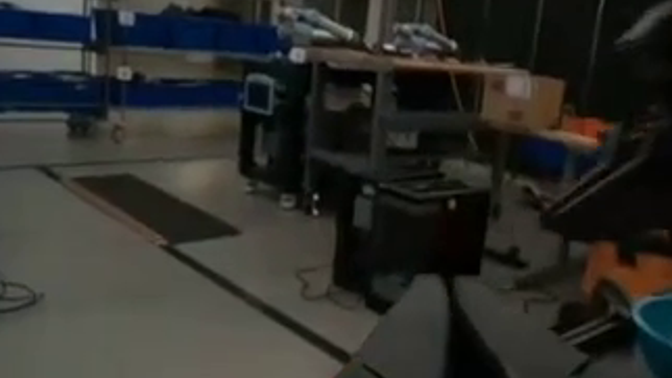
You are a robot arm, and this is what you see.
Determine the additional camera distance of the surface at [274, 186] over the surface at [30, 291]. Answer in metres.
1.86m.
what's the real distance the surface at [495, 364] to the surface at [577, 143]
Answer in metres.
3.02m.
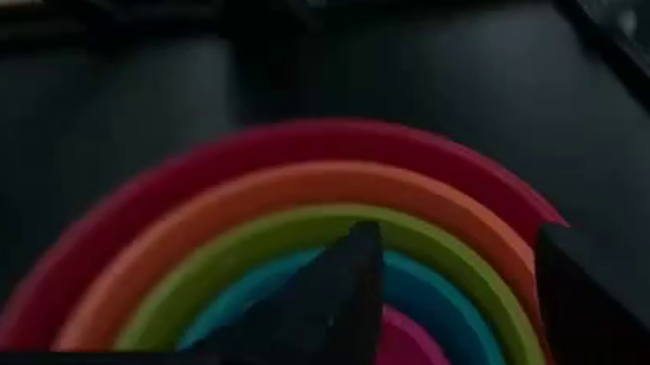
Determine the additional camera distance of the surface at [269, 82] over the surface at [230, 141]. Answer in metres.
0.19m.
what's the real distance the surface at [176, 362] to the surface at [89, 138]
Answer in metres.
0.46m.
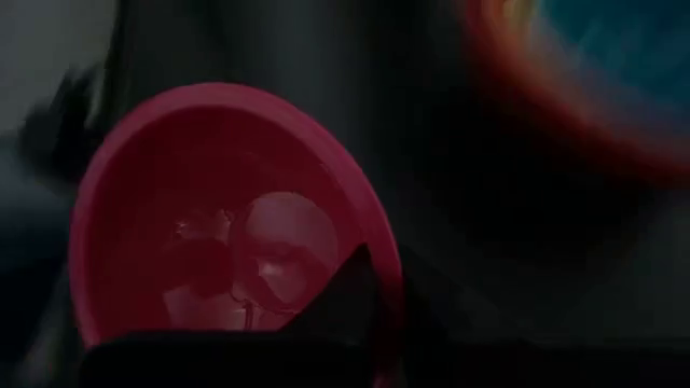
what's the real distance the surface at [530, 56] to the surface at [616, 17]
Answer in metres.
0.11m.
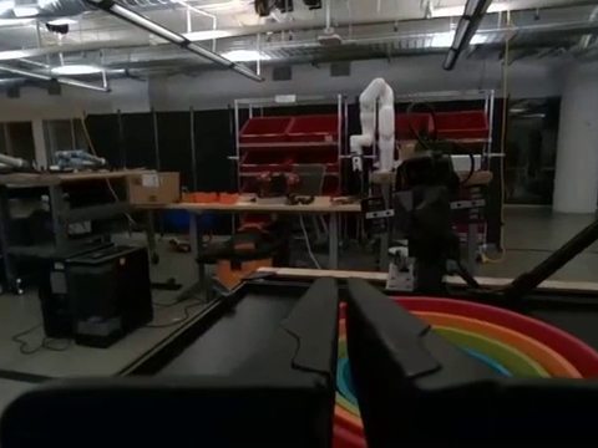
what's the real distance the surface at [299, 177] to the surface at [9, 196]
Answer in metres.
2.62m.
